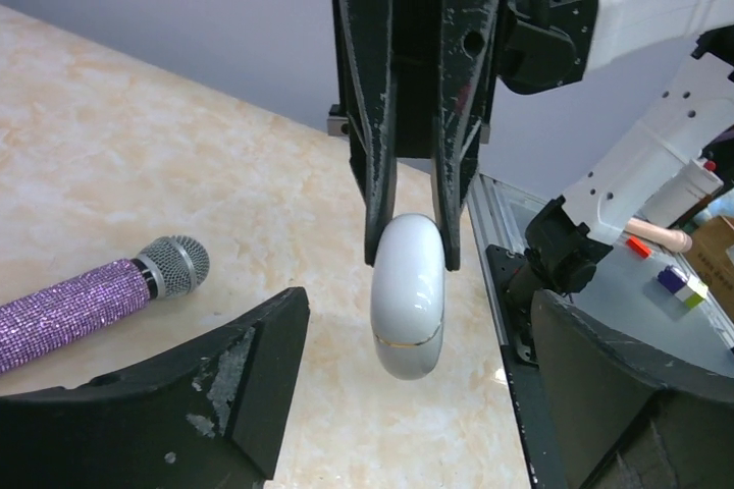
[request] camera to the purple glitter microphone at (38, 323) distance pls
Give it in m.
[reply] 0.273m
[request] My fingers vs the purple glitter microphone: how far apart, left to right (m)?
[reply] left 0.237m
